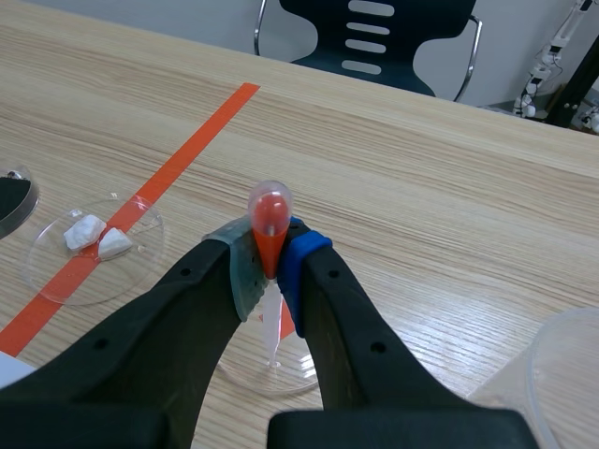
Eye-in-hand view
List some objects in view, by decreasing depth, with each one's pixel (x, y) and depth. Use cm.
dark plastic chair: [353, 42]; 93.7 cm
white chalk piece: [85, 232]; 24.7 cm
white chalk piece: [115, 241]; 24.7 cm
clear petri dish: [60, 275]; 23.9 cm
red tape strip: [39, 311]; 22.3 cm
clear petri dish: [244, 361]; 21.0 cm
clear plastic cup: [553, 383]; 14.3 cm

